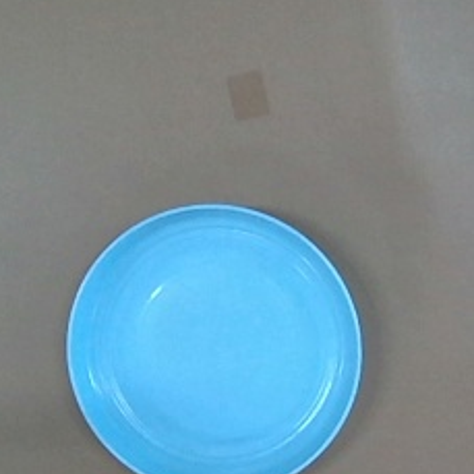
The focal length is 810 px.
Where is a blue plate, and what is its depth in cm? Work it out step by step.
Location: (214, 352)
Edges: (67, 350), (363, 350)
Span in the image = 363 - 67 = 296 px
True span ≈ 19.9 cm
Depth = focal length · true span / span in the image = 810 · 19.9 / 296 = 54.5 cm
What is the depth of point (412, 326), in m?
0.556
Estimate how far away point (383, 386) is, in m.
0.561
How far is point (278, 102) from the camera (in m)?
0.539
